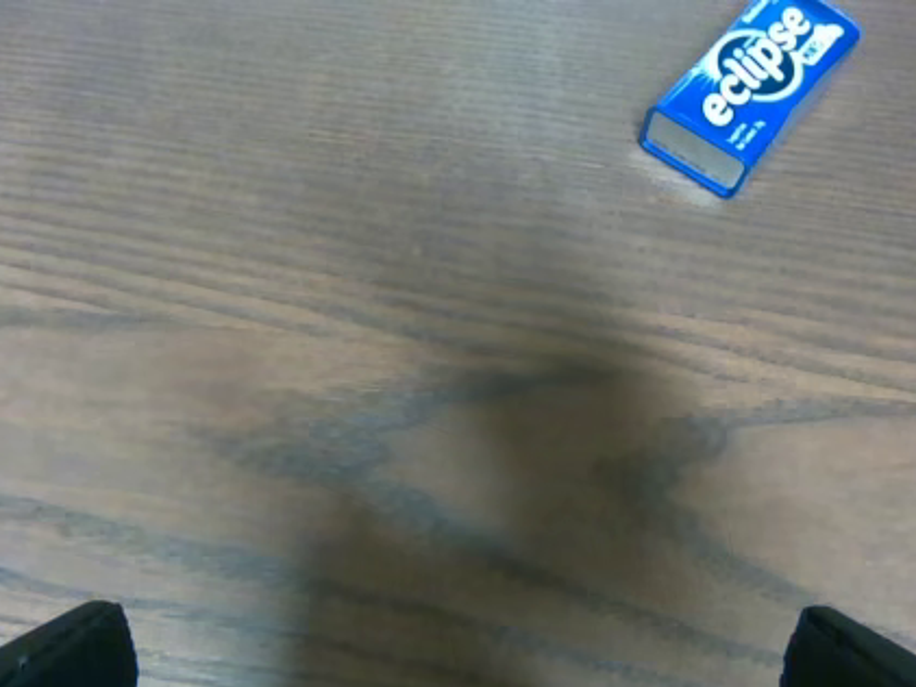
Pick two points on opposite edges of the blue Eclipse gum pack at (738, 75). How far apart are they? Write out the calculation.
True size ≈ 3.4 cm
Edges: (709, 52), (788, 117)
Apparent size = sqrt((788 - 709)^2 + (117 - 52)^2) = 102 px
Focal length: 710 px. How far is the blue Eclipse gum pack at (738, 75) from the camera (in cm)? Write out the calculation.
Distance = focal length * true size / apparent size = 710 * 3.4 / 102 = 23.7 cm
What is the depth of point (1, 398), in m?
0.215
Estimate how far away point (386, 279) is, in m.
0.230
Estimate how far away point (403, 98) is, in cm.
25.7
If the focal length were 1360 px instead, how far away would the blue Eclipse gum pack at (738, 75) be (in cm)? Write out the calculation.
Distance = focal length * true size / apparent size = 1360 * 3.4 / 102 = 45.3 cm
